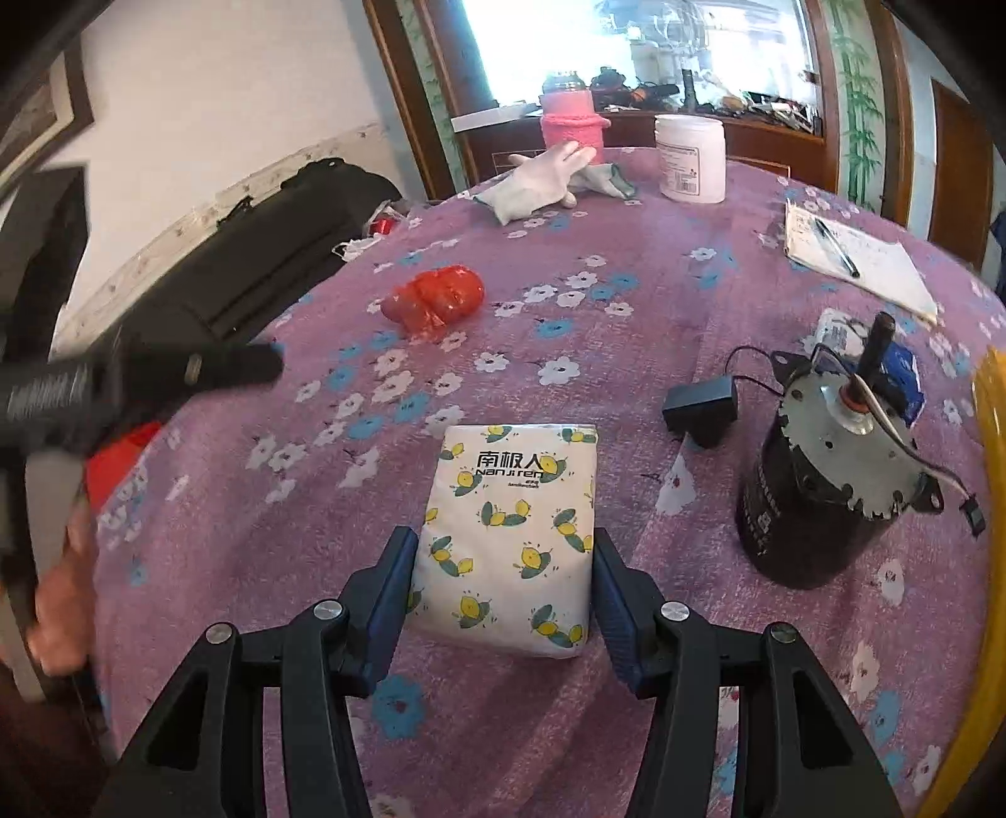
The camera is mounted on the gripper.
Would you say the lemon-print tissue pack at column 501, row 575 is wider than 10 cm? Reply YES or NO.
NO.

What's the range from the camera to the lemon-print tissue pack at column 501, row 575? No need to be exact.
About 10 cm.

